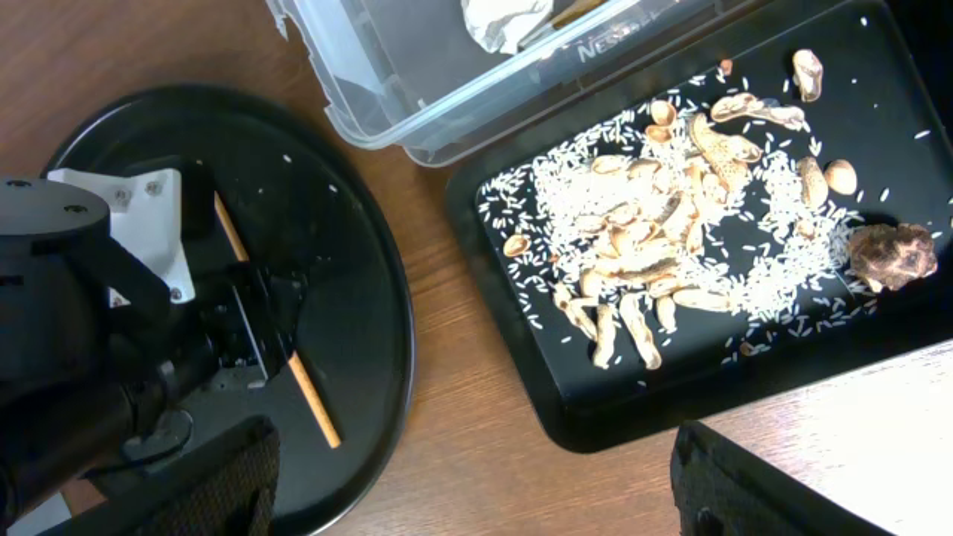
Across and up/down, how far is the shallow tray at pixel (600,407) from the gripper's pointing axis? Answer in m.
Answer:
Right 0.083 meters, down 0.143 meters
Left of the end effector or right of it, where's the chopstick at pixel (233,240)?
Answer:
Left
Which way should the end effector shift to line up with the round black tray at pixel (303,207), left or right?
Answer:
Left
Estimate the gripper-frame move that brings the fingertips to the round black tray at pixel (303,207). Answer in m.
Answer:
Left 0.125 meters, down 0.036 meters, forward 0.266 meters
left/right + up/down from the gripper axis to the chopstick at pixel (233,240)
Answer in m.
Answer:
Left 0.185 meters, down 0.064 meters
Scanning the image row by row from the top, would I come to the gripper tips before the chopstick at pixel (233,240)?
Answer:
No
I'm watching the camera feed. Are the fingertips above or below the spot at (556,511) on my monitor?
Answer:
Above
